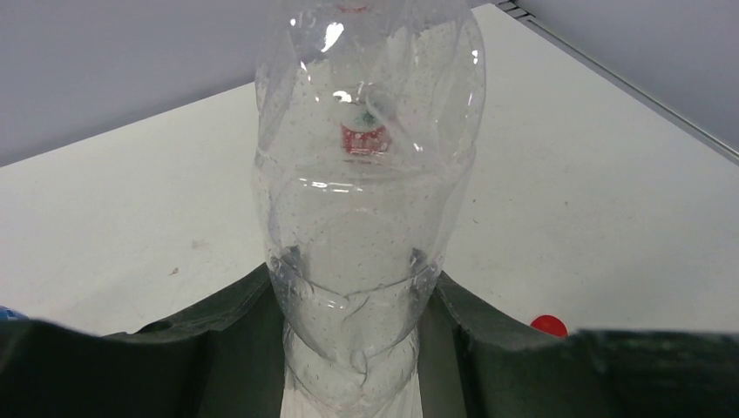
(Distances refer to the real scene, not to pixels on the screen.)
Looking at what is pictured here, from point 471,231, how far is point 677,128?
338 mm

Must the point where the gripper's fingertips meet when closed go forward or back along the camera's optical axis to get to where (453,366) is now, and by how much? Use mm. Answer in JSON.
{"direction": "back", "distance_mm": 77}

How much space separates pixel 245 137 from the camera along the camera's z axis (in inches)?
20.72

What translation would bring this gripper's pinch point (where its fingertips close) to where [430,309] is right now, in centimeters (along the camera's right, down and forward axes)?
(2.1, 0.8, -5.1)

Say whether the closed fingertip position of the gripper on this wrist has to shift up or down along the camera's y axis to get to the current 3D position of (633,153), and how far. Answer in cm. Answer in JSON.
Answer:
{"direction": "up", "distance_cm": 9.4}

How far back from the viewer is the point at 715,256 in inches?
15.48

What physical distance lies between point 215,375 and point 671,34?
70.8cm

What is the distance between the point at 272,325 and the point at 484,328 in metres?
0.058

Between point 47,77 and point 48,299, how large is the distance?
10.84 inches

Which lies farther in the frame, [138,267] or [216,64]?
[216,64]

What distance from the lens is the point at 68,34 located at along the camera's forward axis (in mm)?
442

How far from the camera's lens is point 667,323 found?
357mm

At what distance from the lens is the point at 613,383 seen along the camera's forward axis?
0.032 m

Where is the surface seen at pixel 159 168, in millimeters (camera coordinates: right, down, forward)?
(-276, -60, 499)

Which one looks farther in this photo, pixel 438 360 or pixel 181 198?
pixel 181 198

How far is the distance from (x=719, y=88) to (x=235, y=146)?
66.0 centimetres

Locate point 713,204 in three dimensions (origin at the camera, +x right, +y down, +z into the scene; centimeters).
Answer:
(40.0, -1.1, 43.1)

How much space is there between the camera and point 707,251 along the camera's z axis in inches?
15.63

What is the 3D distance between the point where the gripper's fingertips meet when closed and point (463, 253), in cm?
28.2

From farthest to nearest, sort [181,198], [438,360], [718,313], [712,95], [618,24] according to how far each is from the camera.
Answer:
[618,24] → [712,95] → [181,198] → [718,313] → [438,360]

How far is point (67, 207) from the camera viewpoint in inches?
18.43

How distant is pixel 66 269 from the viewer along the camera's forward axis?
41.8cm

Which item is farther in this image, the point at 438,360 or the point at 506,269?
the point at 506,269

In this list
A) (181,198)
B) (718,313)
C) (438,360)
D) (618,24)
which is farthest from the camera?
(618,24)

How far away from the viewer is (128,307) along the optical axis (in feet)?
1.278

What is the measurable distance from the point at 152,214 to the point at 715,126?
2.493 ft

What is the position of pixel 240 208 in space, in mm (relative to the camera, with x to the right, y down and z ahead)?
(-153, -6, 456)
